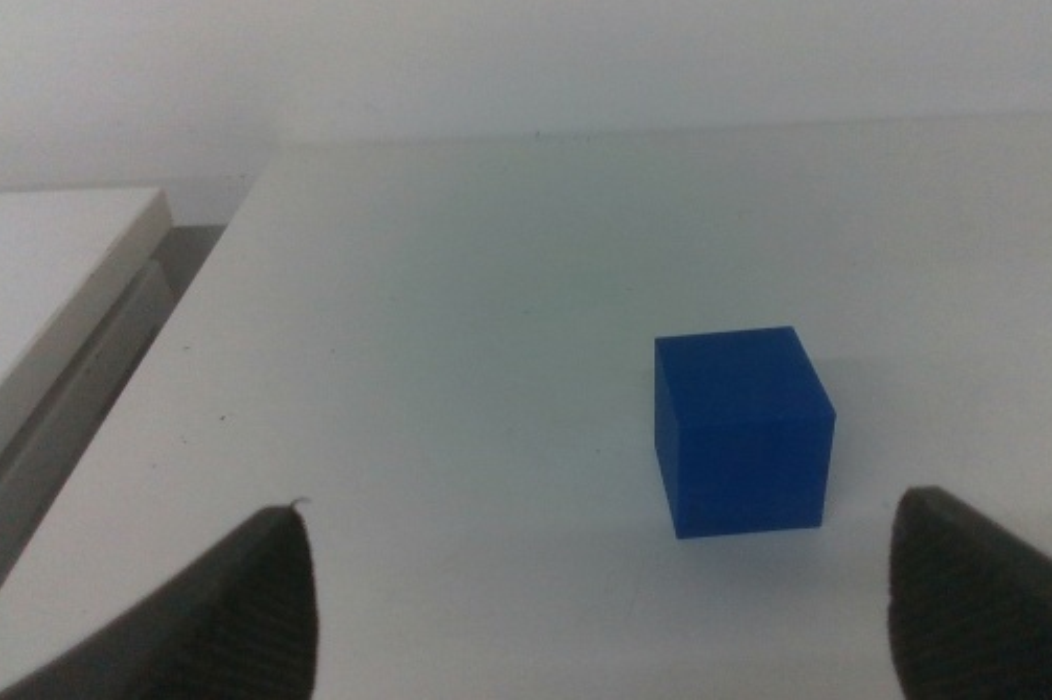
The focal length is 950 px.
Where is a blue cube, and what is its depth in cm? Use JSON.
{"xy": [741, 433], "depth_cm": 29.1}
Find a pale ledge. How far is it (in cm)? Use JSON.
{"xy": [7, 345], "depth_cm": 43.3}
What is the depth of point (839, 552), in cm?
31.4
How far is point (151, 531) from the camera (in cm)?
33.8
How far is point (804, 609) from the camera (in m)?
0.30
